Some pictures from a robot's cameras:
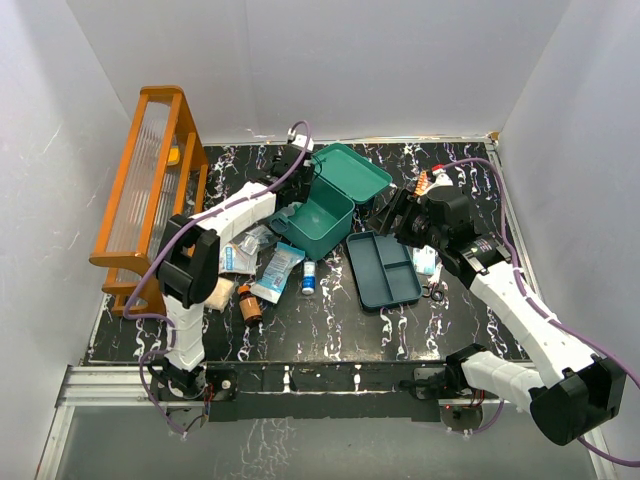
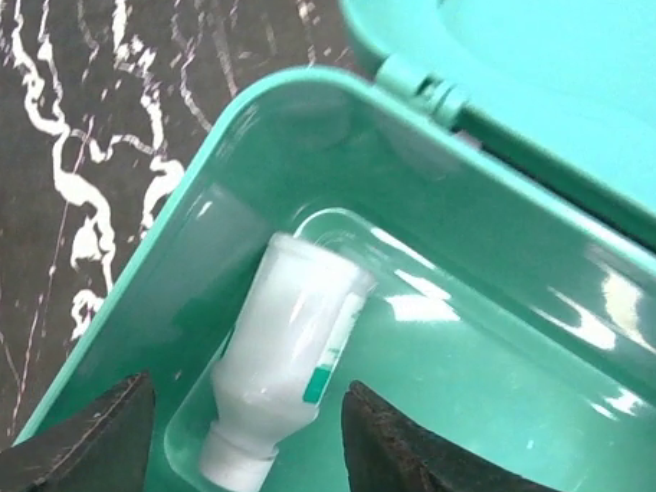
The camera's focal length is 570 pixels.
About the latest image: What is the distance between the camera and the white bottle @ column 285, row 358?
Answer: About 208 mm
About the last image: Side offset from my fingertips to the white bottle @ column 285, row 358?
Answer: Right 14 mm
